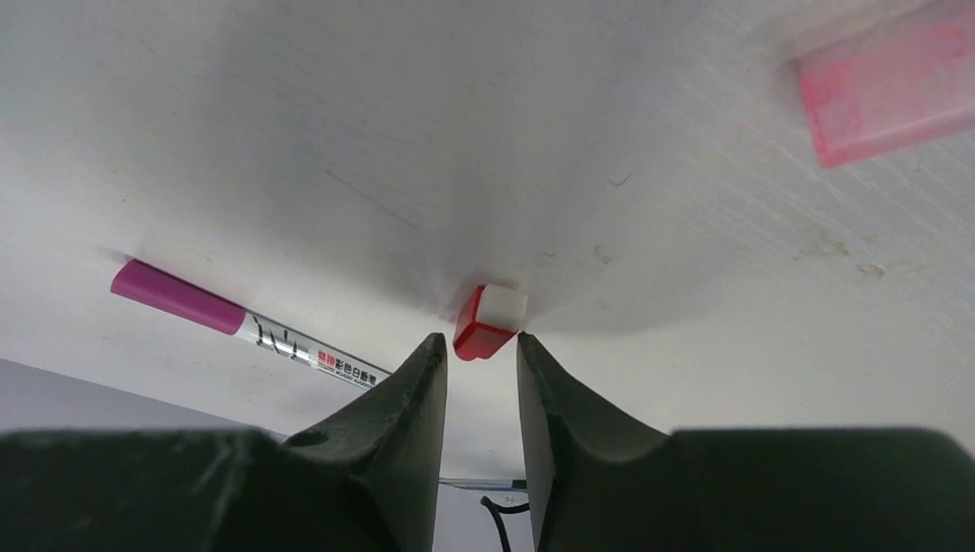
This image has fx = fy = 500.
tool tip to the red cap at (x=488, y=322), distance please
1.4 cm
